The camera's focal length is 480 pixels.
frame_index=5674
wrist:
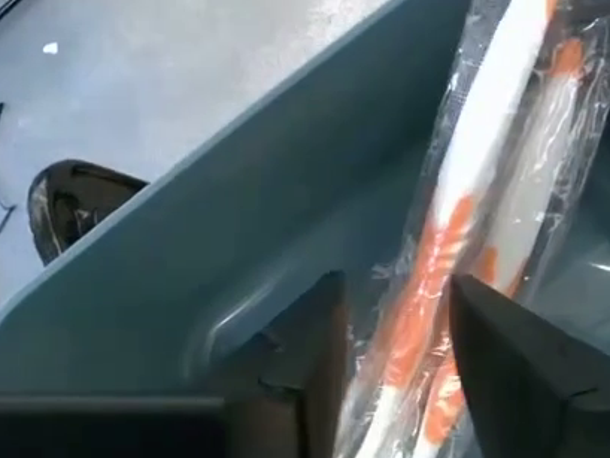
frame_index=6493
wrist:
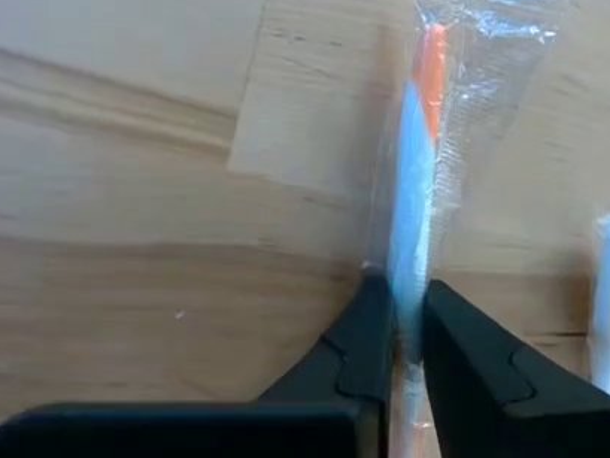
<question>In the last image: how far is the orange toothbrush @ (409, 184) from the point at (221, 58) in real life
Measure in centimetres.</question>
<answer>4.6 cm</answer>
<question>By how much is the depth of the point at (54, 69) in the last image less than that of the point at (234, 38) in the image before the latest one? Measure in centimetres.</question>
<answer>109.9 cm</answer>
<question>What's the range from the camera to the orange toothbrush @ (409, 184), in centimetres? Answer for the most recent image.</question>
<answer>10.2 cm</answer>
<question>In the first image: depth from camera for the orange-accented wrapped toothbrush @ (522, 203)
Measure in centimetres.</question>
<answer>12.5 cm</answer>
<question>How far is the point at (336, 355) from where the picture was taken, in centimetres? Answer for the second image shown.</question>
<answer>6.8 cm</answer>
